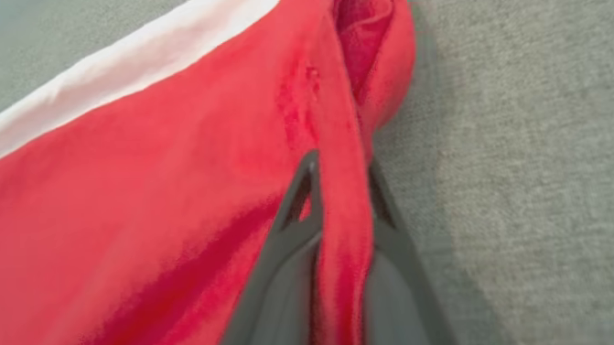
### From this vantage point, how far off is the garment at pixel (54, 237)?
In camera coordinates, the garment at pixel (54, 237) has a depth of 0.151 meters.

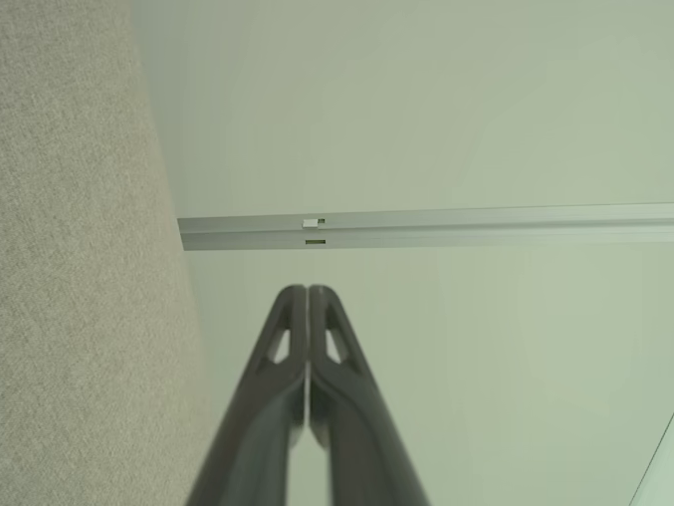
### From this vantage point, how far off is the surface at (156, 356)?
In camera coordinates, the surface at (156, 356) has a depth of 0.371 meters.

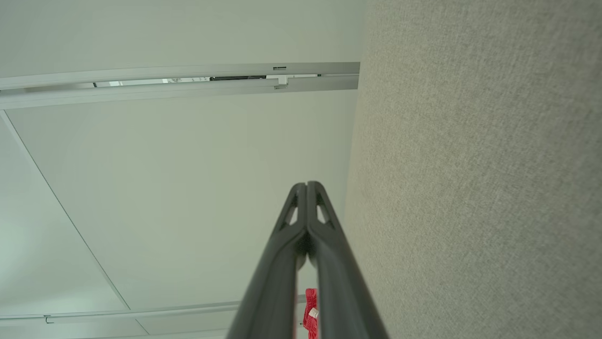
### From this vantage point, how far off is the surface at (222, 10)?
In camera coordinates, the surface at (222, 10) has a depth of 0.632 meters.

